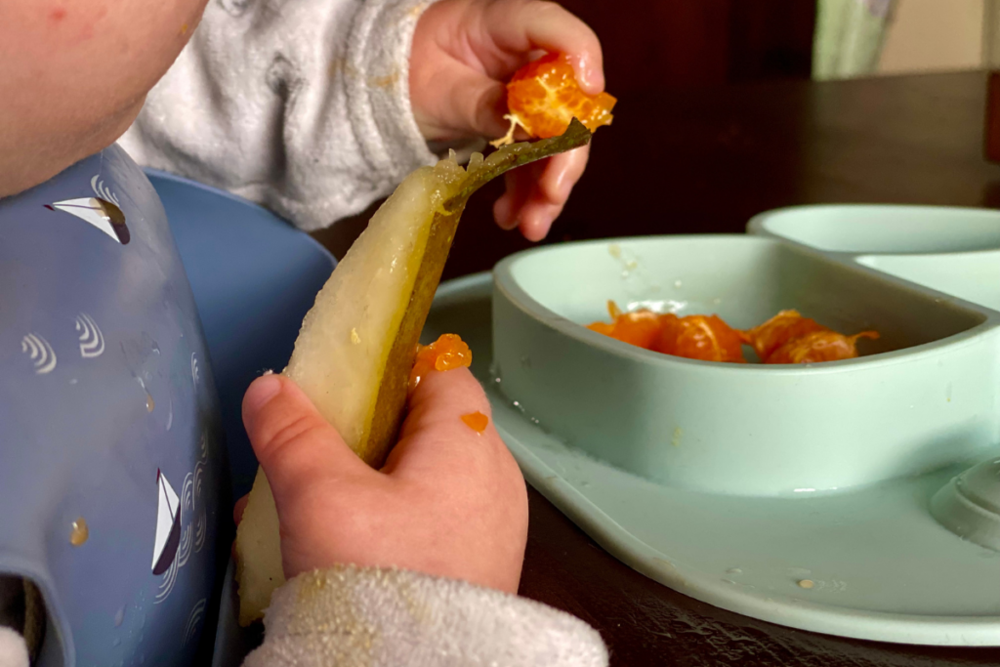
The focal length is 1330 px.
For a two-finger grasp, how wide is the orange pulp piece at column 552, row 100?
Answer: about 0.024 m
